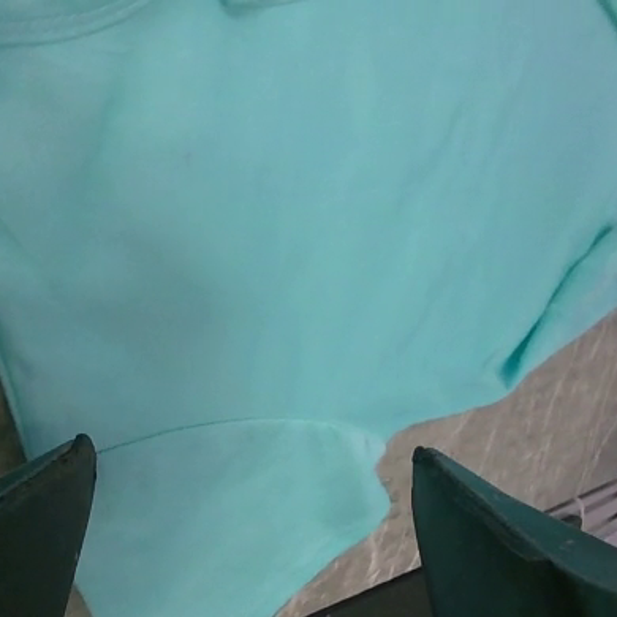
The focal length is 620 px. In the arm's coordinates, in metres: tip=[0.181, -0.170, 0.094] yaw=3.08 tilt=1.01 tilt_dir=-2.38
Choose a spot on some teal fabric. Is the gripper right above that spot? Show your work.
Teal fabric: at (276, 233)
Where the gripper would land: (80, 400)
Gap right in the image ≈ 0.089 m
Gap up in the image ≈ 0.056 m
Image right, in the arm's axes = (cos(yaw), sin(yaw)) = (cos(3.08), sin(3.08)) = (-0.998, 0.062)
Image up, in the arm's axes = (-sin(yaw), cos(yaw)) = (-0.062, -0.998)
Move = gap right × image right + gap up × image up = 0.089 × (-0.998, 0.062) + 0.056 × (-0.062, -0.998) = (-0.092, -0.050) m
Target = tip + move = (0.181, -0.170) + (-0.092, -0.050) = (0.089, -0.220) m
Distance to move = √((-0.092)² + (-0.050)²) = 0.105 m
Lined up (within 0.02 m)? 0.105 ≥ 0.02, so no
